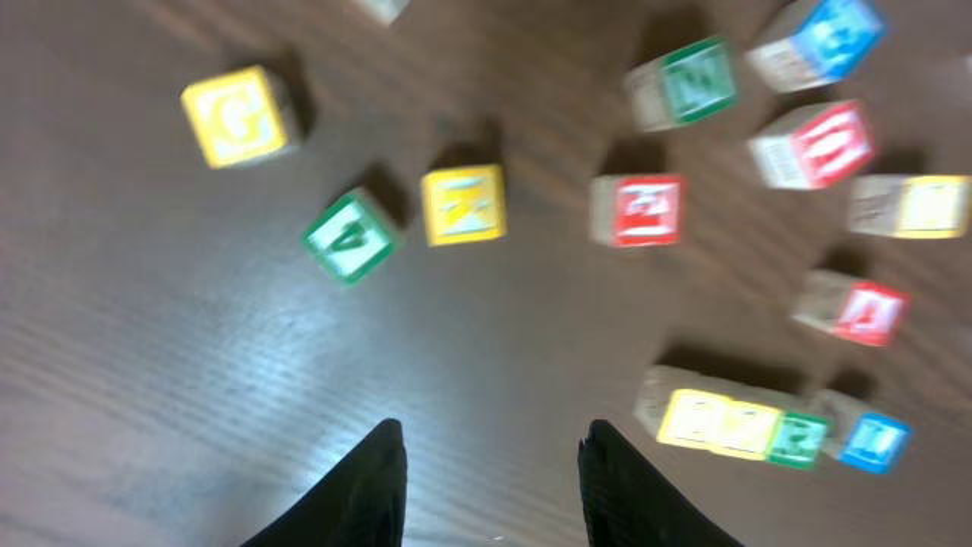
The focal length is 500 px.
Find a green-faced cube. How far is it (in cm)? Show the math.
Pixel: (353, 237)
Opposite edges: (322, 263), (382, 212)
Apparent size = √((382 - 322)² + (263 - 212)²) = 79 px
True size ≈ 3.3 cm
Distance = focal length · true size / apparent size = 500 · 3.3 / 79 = 20.9 cm
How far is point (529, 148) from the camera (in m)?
0.235
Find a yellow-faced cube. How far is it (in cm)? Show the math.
Pixel: (460, 190)
Opposite edges: (426, 209), (503, 201)
Apparent size = √((503 - 426)² + (209 - 201)²) = 77 px
True size ≈ 3.2 cm
Distance = focal length · true size / apparent size = 500 · 3.2 / 77 = 20.8 cm
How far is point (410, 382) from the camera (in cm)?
25.4
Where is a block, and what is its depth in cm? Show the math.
Pixel: (237, 104)
Opposite edges: (227, 74), (256, 161)
Apparent size = √((256 - 227)² + (161 - 74)²) = 92 px
True size ≈ 3.3 cm
Distance = focal length · true size / apparent size = 500 · 3.3 / 92 = 17.9 cm
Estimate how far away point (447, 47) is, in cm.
22.1
